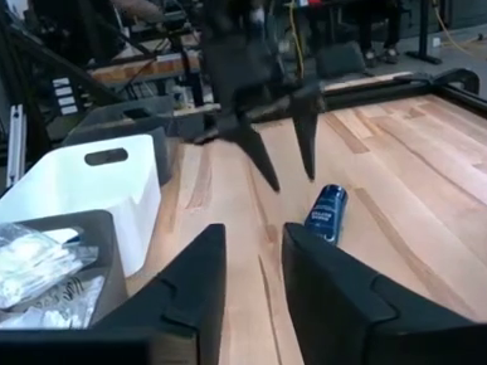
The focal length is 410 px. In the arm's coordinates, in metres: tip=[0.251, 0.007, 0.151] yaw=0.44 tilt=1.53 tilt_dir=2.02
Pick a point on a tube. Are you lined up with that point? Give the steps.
Tube: pixel (327, 213)
Where the gripper would land if lowered vertically: below the picture
Error right in the picture ~ 0.062 m
Error up in the picture ~ 0.256 m
Picture right, in the arm's axes = (cos(yaw), sin(yaw)) = (cos(0.44), sin(0.44)) = (0.905, 0.426)
Picture up, in the arm's axes = (-sin(yaw), cos(yaw)) = (-0.426, 0.905)
Move = error right * picture right + error up * picture up = 0.062 * (0.905, 0.426) + 0.256 * (-0.426, 0.905) = (-0.053, 0.258) m
New position = tip + move = (0.251, 0.007) + (-0.053, 0.258) = (0.198, 0.265) m
Length of the move = sqrt((-0.053)**2 + 0.258**2) = 0.263 m
Lined up (within 0.02 m)? 0.263 >= 0.02, so no
